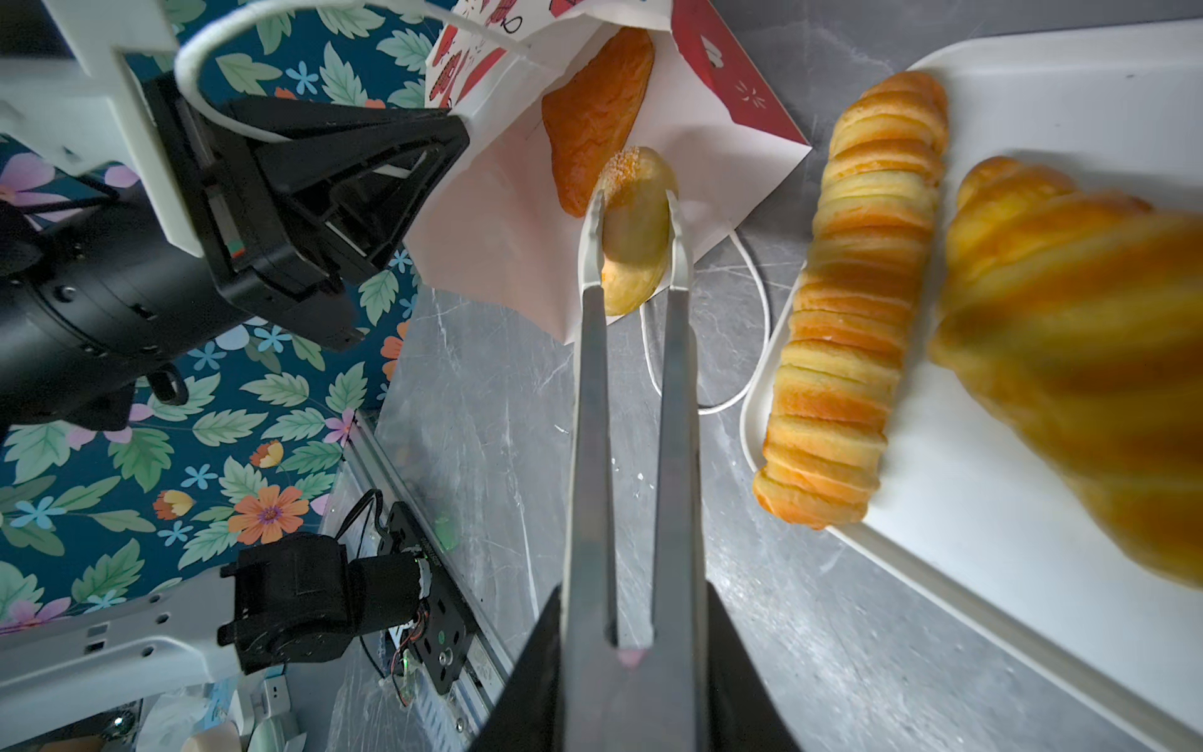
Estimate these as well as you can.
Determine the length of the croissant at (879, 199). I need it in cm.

Maybe 19.7 cm.

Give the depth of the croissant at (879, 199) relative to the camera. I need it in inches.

Around 7.3 in.

